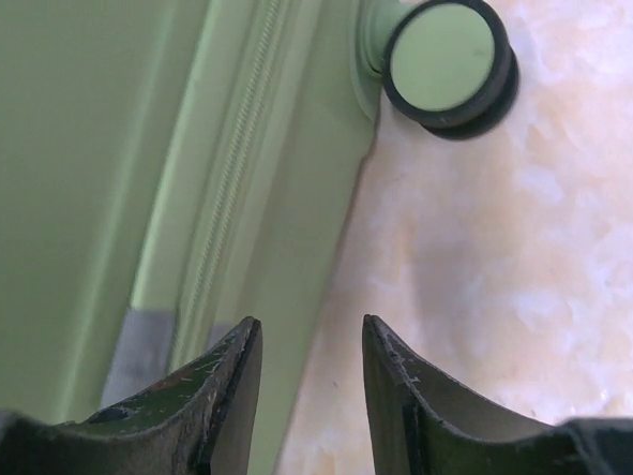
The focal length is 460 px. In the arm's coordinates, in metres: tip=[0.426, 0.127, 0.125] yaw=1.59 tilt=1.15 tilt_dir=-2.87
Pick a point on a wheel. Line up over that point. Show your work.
Wheel: pixel (449, 59)
Going straight down, the gripper lands at: (415, 337)
Offset right in the image: about 0.036 m
Offset up in the image: about 0.121 m
Image right, in the arm's axes = (cos(yaw), sin(yaw)) = (cos(1.59), sin(1.59)) = (-0.019, 1.000)
Image up, in the arm's axes = (-sin(yaw), cos(yaw)) = (-1.000, -0.019)
Move = offset right * image right + offset up * image up = 0.036 * (-0.019, 1.000) + 0.121 * (-1.000, -0.019) = (-0.122, 0.034) m
Goal = tip + move = (0.426, 0.127) + (-0.122, 0.034) = (0.304, 0.161) m
Length of the move = sqrt((-0.122)^2 + 0.034^2) = 0.127 m
Lined up before the move (within 0.02 m)? 0.127 >= 0.02, so no
